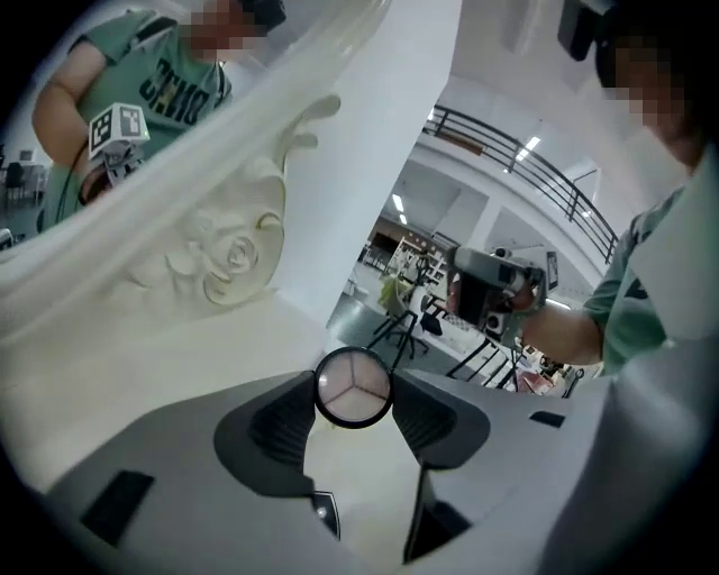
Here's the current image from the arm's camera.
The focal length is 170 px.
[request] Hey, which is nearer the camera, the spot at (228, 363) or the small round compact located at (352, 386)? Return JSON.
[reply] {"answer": "small round compact located at (352, 386)"}
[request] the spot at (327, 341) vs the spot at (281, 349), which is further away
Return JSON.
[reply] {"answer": "spot at (327, 341)"}
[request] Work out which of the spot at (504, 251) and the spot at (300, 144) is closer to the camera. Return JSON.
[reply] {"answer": "spot at (300, 144)"}
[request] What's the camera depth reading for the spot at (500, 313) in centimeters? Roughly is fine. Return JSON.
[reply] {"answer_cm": 18}
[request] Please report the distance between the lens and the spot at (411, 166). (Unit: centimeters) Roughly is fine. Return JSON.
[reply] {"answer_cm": 239}
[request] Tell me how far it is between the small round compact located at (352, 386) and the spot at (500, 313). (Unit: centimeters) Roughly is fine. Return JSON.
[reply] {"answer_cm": 22}
